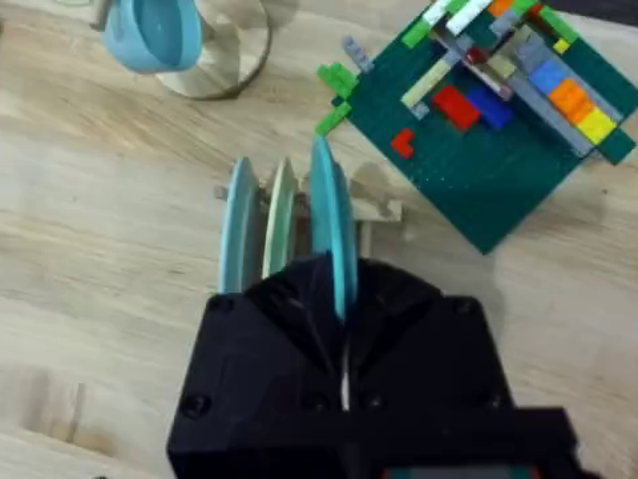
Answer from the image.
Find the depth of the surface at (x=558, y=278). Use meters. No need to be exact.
Around 0.34 meters.

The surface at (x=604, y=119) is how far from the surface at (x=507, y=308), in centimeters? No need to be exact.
They're about 14 centimeters apart.

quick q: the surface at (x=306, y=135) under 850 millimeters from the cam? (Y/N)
Y

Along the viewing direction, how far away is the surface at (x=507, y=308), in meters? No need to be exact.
Close to 0.34 meters.

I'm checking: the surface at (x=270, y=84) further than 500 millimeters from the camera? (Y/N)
N

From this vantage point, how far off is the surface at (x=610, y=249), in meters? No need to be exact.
It's roughly 0.33 meters from the lens.

